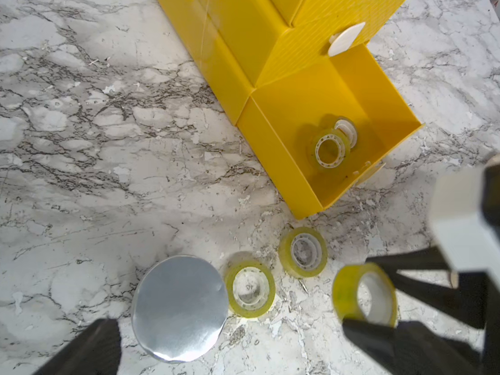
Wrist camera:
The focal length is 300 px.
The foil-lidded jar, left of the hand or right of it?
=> left
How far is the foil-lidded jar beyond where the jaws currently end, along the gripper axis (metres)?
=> 0.074m
